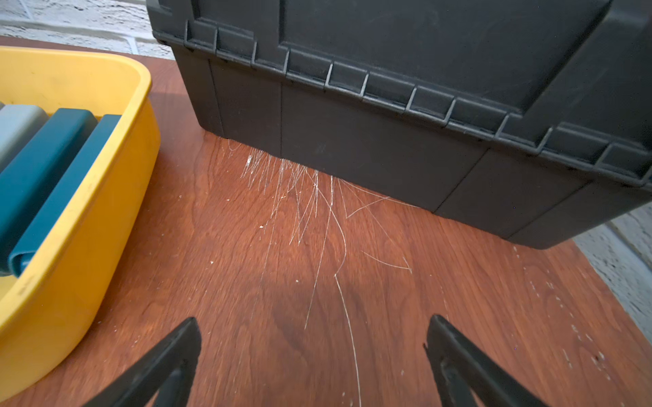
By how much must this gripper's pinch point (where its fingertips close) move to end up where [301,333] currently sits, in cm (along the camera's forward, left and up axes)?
(5.7, 1.1, -3.2)

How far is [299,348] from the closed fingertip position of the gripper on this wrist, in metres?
0.07

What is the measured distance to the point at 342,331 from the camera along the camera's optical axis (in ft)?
0.51

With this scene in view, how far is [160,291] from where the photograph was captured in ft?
0.51

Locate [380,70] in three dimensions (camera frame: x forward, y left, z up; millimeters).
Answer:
(153, -43, 81)

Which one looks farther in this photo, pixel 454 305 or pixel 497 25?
pixel 454 305

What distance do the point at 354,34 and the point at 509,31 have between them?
0.275ft

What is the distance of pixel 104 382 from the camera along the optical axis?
125 millimetres

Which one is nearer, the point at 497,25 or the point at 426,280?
the point at 497,25

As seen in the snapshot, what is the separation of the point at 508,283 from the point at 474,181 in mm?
89

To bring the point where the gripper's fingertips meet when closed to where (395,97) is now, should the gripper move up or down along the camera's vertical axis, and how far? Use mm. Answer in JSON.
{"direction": "up", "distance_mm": 117}

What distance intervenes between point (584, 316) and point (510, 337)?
79 mm

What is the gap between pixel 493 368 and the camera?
65 mm

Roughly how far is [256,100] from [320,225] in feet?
0.39

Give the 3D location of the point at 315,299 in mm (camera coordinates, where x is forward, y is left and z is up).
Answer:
(166, 0, -67)

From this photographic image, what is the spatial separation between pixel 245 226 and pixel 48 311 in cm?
11.3

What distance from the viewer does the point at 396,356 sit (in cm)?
15.1

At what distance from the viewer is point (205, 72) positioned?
0.20 metres

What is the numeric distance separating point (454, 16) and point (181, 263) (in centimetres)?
22.7

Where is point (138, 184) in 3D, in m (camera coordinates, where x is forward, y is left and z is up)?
(0.174, 0.135, 0.011)

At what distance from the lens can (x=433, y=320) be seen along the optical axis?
9.1 centimetres

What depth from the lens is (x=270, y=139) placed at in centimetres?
23.5

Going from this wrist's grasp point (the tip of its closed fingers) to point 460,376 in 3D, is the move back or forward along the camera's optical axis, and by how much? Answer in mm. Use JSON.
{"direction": "back", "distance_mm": 18}

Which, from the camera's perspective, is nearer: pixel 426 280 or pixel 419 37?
pixel 419 37

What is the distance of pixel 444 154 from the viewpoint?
0.583ft

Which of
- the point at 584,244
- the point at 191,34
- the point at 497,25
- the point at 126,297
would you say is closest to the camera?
the point at 497,25

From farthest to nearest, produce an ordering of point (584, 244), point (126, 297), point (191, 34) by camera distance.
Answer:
1. point (584, 244)
2. point (191, 34)
3. point (126, 297)
